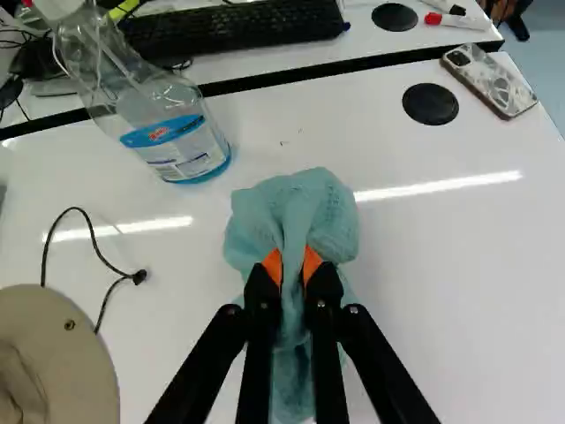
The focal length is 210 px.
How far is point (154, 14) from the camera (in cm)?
41.3
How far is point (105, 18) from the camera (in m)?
0.15
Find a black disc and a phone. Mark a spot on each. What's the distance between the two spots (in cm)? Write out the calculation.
Black disc: at (430, 103), depth ~ 34.7 cm
Phone: at (470, 64), depth ~ 35.9 cm
Offset across the image ~ 11.5 cm
Depth offset = 35.9 - 34.7 = 1.2 cm
Distance = sqrt(offset across the image**2 + depth offset**2) = sqrt(11.5**2 + 1.2**2) = 11.6 cm
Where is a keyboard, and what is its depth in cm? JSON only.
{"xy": [183, 34], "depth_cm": 38.3}
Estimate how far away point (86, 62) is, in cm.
16.4
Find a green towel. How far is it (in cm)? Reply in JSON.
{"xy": [287, 212], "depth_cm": 14.6}
